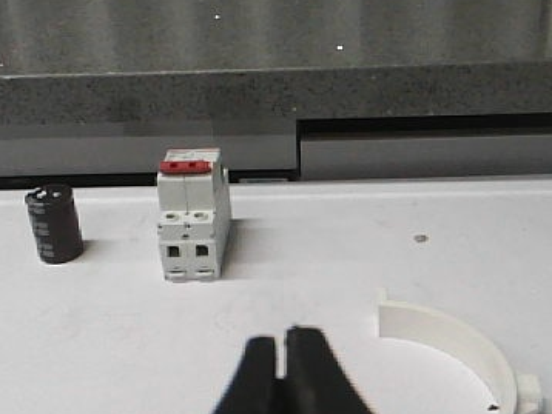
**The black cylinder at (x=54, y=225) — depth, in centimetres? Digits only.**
49.4

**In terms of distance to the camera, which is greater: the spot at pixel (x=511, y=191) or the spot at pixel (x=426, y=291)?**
spot at pixel (x=511, y=191)

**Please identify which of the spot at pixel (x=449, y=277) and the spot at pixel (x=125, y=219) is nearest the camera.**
spot at pixel (x=449, y=277)

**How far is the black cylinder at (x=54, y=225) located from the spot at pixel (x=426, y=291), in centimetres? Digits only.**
24.0

